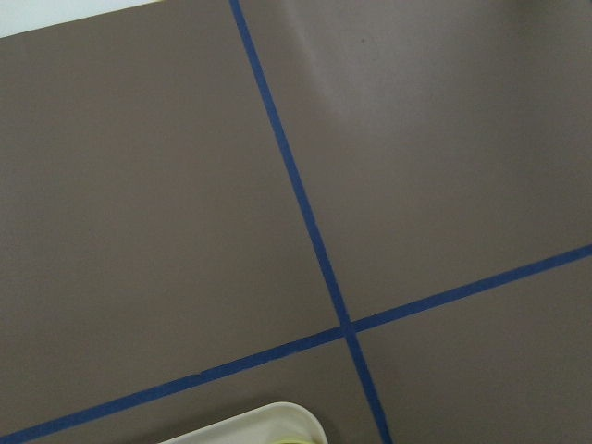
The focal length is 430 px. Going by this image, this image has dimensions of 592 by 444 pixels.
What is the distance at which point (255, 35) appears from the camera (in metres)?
0.444

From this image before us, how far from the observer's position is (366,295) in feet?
1.227

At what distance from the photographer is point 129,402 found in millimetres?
347

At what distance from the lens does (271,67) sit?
0.434 m

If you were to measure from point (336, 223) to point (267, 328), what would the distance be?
11.1cm

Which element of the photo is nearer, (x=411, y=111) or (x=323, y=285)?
(x=323, y=285)

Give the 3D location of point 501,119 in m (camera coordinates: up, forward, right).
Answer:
(0.103, 0.422, 0.202)

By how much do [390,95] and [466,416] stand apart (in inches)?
11.74

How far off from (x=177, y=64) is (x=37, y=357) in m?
0.298

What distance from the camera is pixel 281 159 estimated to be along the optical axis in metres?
0.407

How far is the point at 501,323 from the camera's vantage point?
1.212 feet

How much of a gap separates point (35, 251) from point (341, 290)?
27.2cm

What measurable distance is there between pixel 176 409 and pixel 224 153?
22.7cm

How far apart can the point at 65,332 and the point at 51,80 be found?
9.73 inches

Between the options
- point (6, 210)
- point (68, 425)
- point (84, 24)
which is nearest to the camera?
point (68, 425)

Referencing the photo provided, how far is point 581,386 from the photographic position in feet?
1.170

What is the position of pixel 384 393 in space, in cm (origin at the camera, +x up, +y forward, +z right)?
(-13.9, 35.2, 7.2)

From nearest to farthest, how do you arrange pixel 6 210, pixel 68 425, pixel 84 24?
pixel 68 425 → pixel 6 210 → pixel 84 24

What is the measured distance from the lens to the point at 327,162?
40.7cm

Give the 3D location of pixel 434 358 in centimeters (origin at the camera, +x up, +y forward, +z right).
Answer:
(-11.2, 36.1, 11.5)

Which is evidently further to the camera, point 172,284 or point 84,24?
point 84,24

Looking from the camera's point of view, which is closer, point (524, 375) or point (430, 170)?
point (524, 375)

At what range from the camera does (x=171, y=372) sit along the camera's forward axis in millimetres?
354
